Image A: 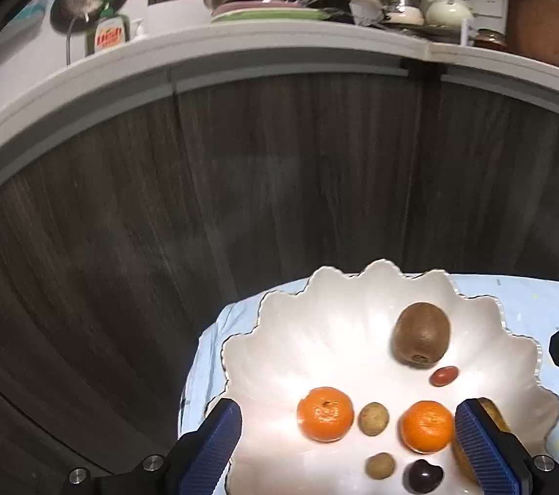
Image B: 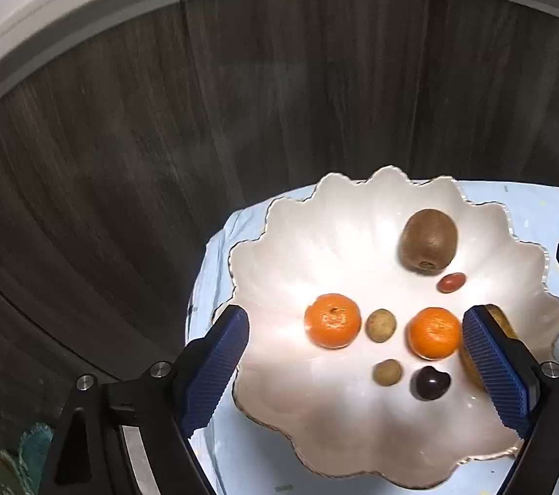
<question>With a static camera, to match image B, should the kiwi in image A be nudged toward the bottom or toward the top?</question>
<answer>Toward the top.</answer>
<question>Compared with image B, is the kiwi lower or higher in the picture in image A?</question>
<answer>Lower.</answer>
